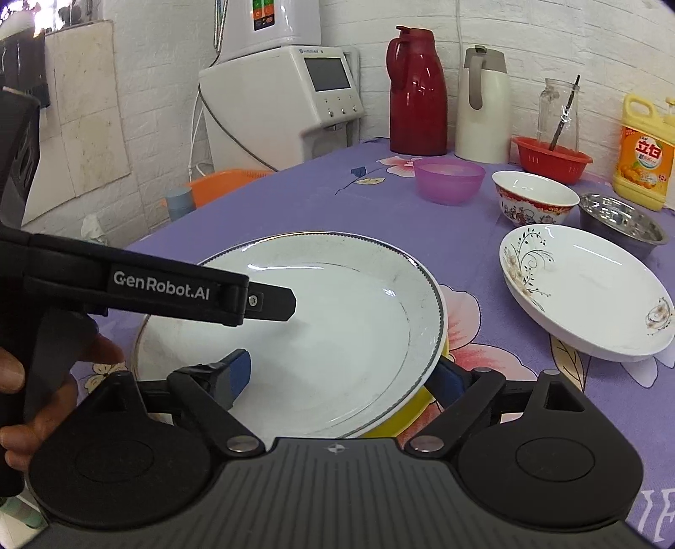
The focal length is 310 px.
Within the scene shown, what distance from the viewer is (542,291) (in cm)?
21.9

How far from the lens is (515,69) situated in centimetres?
53.4

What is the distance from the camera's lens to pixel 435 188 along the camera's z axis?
370 millimetres

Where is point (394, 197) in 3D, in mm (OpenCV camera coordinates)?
(75, -103, 405)

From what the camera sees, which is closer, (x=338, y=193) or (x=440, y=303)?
(x=440, y=303)

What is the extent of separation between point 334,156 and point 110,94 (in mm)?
704

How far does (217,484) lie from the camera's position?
0.139 feet

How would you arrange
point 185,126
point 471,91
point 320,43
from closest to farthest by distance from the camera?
1. point 471,91
2. point 320,43
3. point 185,126

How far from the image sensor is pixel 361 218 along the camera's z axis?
353mm

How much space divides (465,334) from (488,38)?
73.6cm

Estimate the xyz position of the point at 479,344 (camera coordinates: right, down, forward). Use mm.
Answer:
(93, 46, 189)

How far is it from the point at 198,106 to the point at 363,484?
3.684ft

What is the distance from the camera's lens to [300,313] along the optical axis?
0.556 feet

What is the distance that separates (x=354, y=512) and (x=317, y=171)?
535 millimetres

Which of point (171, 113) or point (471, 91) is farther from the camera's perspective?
point (171, 113)

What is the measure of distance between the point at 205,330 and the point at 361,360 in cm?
8.7

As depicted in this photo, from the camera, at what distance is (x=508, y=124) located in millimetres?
533

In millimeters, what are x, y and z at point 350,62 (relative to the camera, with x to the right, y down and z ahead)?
(35, -600, 744)

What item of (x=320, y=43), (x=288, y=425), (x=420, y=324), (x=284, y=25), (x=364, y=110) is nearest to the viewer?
(x=288, y=425)

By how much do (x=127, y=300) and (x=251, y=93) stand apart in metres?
0.805

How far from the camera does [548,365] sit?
0.166 meters

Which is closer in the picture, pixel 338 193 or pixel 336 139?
pixel 338 193

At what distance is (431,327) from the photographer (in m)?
0.132
